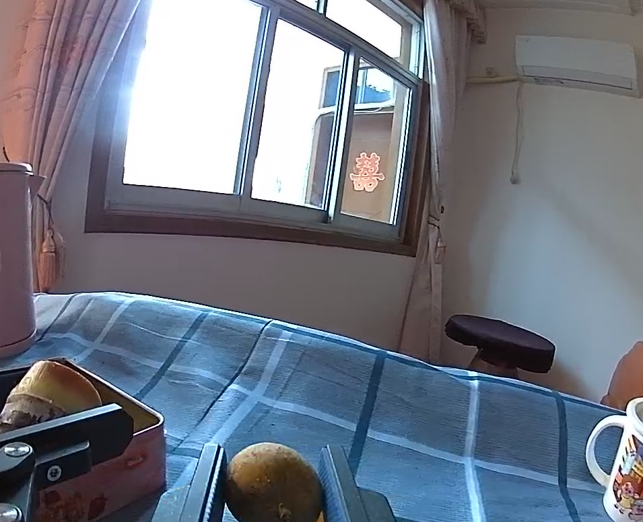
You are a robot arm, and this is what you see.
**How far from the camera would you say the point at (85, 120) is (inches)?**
40.1

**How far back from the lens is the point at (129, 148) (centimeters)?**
122.8

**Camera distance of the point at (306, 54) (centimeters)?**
172.9

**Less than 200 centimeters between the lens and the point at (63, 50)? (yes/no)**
yes

